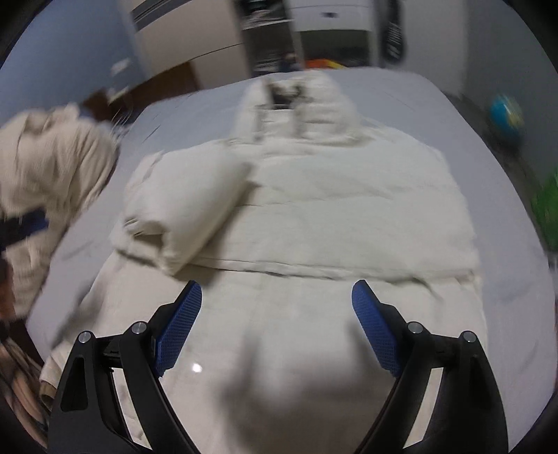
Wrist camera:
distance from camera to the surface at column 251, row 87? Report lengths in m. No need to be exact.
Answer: 0.40 meters.
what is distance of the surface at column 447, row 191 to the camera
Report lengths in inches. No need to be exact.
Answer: 8 inches.
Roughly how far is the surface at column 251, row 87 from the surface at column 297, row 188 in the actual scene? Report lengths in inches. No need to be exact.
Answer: 12 inches.
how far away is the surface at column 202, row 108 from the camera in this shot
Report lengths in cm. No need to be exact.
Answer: 69 centimeters.
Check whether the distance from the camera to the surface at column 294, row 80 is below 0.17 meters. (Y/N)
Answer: N.
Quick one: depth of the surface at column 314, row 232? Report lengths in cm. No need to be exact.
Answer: 24 centimeters.
